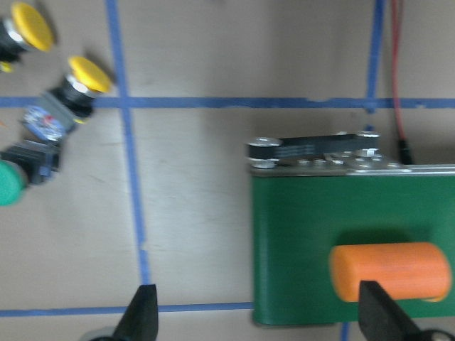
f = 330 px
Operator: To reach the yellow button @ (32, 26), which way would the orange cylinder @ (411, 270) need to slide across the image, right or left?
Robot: Left.
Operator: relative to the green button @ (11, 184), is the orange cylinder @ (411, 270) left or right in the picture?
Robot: Right.
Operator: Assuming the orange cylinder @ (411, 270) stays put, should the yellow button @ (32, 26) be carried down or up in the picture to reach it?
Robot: Down.
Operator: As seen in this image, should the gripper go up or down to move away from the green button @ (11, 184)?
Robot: Down.
